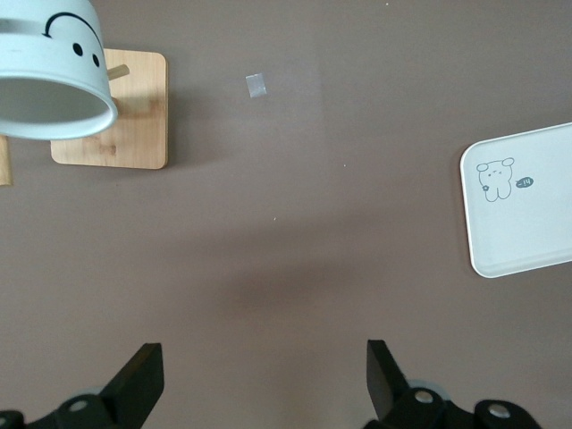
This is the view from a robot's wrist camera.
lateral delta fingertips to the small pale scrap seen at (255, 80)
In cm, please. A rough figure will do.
4 centimeters to the left
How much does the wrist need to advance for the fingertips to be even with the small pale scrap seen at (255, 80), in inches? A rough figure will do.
14 inches
